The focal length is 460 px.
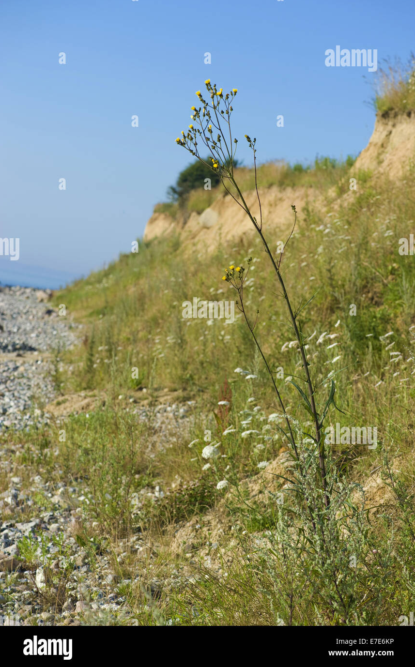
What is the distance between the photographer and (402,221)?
728cm

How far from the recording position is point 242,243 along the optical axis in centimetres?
1231

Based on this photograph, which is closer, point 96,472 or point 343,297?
point 96,472

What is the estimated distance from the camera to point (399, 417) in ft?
12.0

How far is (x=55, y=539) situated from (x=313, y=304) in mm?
4625

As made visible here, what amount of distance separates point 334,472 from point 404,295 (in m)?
3.65

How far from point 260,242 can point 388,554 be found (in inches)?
391

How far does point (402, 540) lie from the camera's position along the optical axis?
7.46 ft

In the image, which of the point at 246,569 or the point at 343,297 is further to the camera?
the point at 343,297

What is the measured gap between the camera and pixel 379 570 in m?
2.24

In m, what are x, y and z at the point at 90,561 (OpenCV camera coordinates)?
(-0.83, 1.62, 3.28)

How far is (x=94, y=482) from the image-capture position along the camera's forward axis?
4019mm

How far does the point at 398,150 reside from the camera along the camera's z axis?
11017mm

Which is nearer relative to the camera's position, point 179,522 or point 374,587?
point 374,587

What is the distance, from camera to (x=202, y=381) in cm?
686

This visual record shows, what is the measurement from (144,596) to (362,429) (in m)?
2.07

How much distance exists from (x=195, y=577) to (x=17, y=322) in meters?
18.0

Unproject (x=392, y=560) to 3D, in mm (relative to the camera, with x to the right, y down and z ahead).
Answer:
(922, 1128, 2286)

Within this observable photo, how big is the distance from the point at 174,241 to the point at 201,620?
1807 centimetres

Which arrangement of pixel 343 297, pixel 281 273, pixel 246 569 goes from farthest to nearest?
1. pixel 281 273
2. pixel 343 297
3. pixel 246 569

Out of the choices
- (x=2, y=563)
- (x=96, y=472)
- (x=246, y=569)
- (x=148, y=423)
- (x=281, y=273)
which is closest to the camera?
(x=246, y=569)

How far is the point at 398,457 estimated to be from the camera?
325cm

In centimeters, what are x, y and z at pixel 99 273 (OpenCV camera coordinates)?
(-588, -325, 2496)
